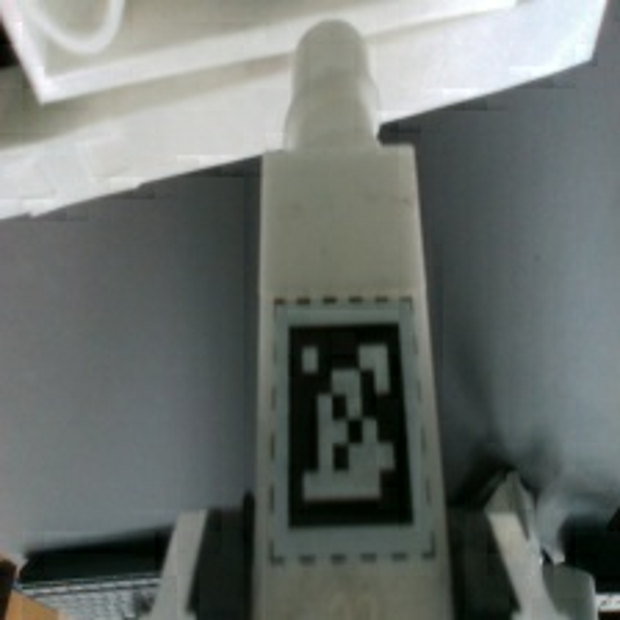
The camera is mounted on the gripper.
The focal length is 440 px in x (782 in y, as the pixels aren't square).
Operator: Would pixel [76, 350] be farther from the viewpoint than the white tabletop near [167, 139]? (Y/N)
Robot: Y
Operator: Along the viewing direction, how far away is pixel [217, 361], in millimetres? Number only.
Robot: 312
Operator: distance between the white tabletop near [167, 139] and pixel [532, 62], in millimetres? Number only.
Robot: 134
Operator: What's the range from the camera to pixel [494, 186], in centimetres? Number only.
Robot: 22.7
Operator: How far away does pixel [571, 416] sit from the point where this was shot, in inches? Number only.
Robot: 14.0
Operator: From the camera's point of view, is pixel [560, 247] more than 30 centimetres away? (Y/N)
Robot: N
